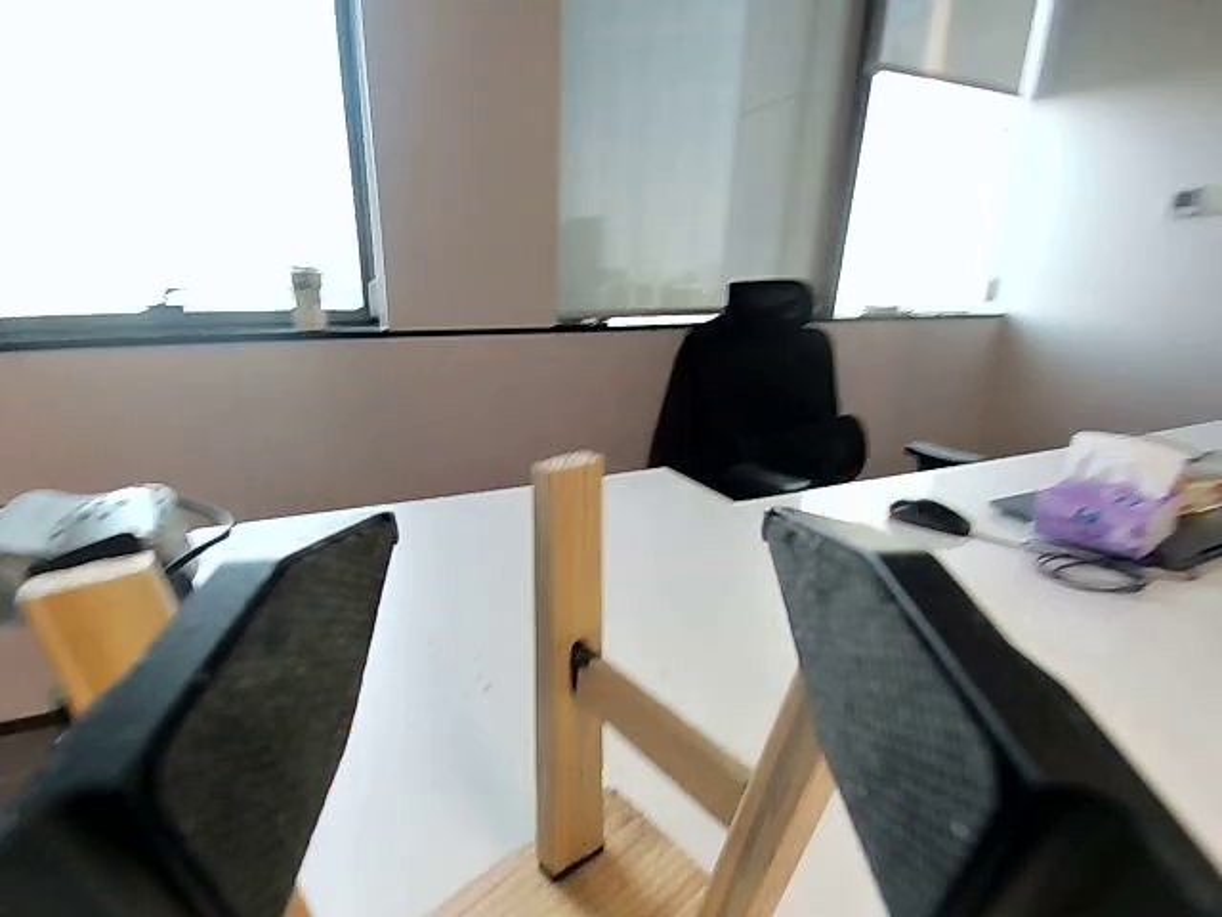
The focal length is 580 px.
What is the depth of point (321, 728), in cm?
7.8
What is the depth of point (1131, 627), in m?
0.553
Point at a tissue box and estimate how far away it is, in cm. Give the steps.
Pixel: (1117, 497)
Opposite edges: (1099, 550), (1120, 435)
Size in pixels = sqrt((1120 - 1099)**2 + (550 - 435)**2) = 117 px
Real size ~ 14.0 cm
Distance from the camera = focal length * real size / size in pixels = 580 * 14.0 / 117 = 69.4 cm
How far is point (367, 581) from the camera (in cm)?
9.2
